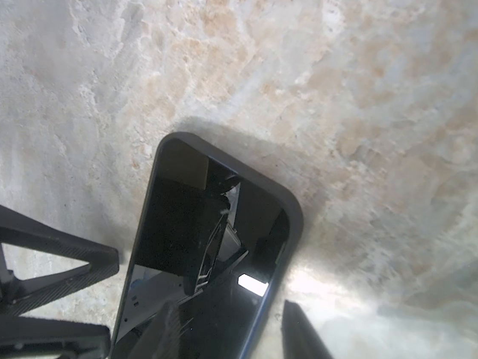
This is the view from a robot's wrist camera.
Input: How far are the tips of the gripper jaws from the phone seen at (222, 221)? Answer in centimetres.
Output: 4
